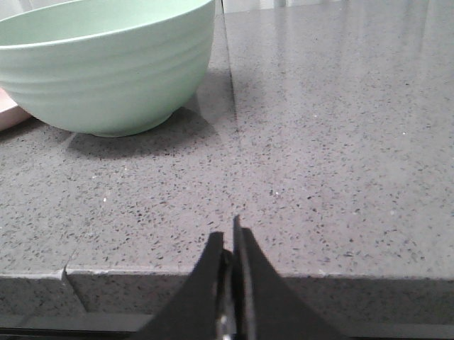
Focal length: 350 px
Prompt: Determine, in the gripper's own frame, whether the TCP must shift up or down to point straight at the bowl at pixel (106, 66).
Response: up

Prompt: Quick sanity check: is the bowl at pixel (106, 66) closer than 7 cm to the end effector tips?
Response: no

